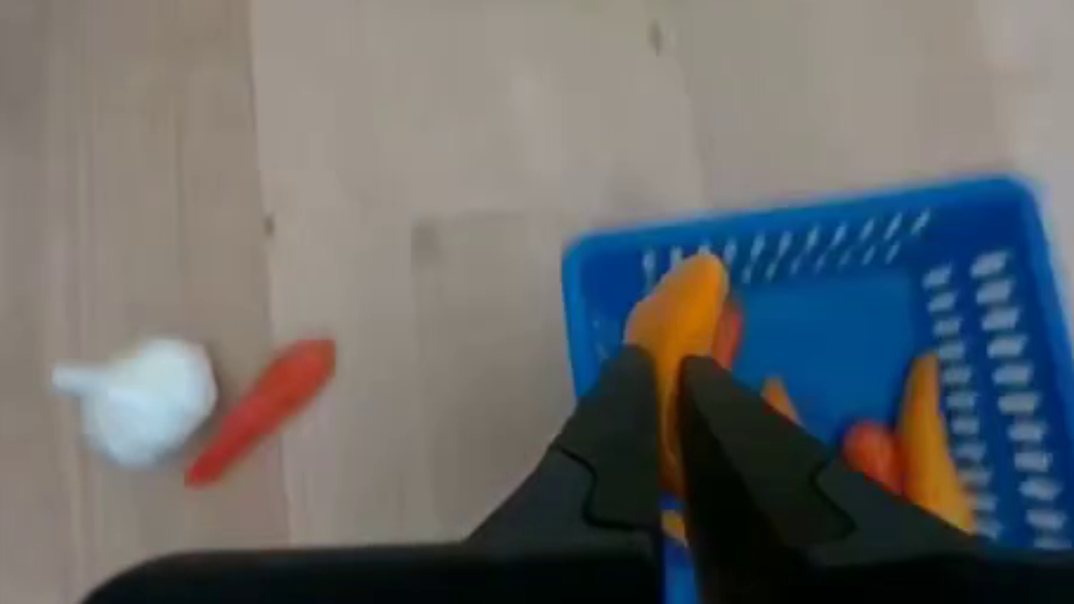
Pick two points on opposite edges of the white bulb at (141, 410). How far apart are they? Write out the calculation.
Real size ~ 3.2 cm
Edges: (126, 354), (155, 461)
Apparent size = sqrt((155 - 126)**2 + (461 - 354)**2) = 111 px
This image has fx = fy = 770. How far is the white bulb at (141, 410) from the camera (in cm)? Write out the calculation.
Distance from the camera = focal length * real size / apparent size = 770 * 3.2 / 111 = 22.2 cm
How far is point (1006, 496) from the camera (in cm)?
19.7
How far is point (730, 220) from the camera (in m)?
0.18
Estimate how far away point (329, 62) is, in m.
0.25
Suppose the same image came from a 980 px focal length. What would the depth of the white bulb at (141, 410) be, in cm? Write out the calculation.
Distance from the camera = focal length * real size / apparent size = 980 * 3.2 / 111 = 28.3 cm
